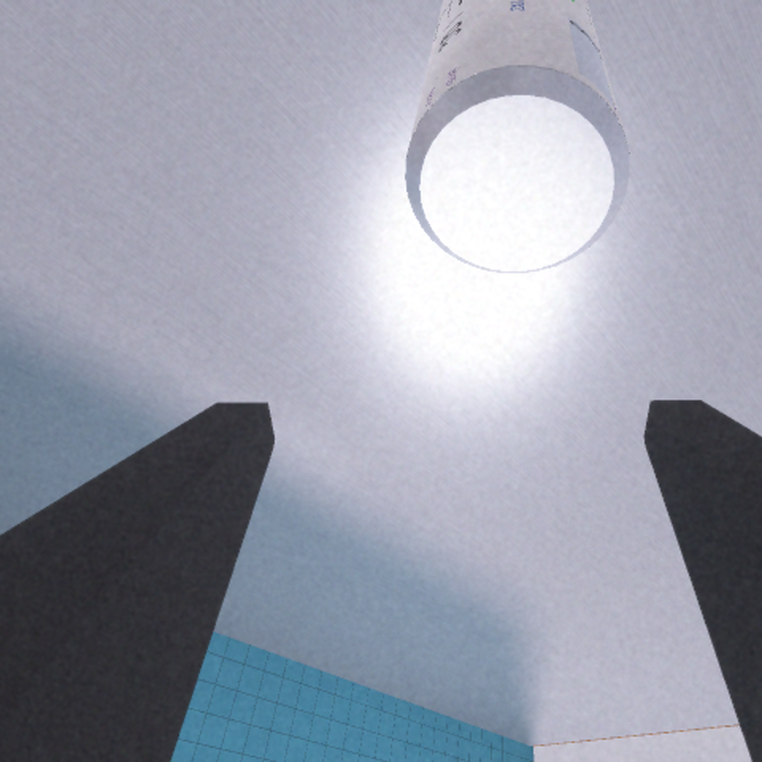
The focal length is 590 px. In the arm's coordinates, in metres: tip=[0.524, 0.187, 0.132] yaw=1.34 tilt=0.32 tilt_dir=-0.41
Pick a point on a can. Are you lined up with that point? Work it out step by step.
Can: pixel (516, 135)
Spot straight below the gripper: (475, 195)
Gap right in the image ≈ 0.009 m
Gap up in the image ≈ 0.014 m
Image right, in the arm's axes = (cos(yaw), sin(yaw)) = (cos(1.34), sin(1.34)) = (0.229, 0.973)
Image up, in the arm's axes = (-sin(yaw), cos(yaw)) = (-0.973, 0.229)
Move = gap right × image right + gap up × image up = 0.009 × (0.229, 0.973) + 0.014 × (-0.973, 0.229) = (-0.012, 0.012) m
Goal = tip + move = (0.524, 0.187) + (-0.012, 0.012) = (0.512, 0.199) m
Length of the move = √((-0.012)² + 0.012²) = 0.017 m
Lined up (within 0.02 m)? 0.017 < 0.02, so yes
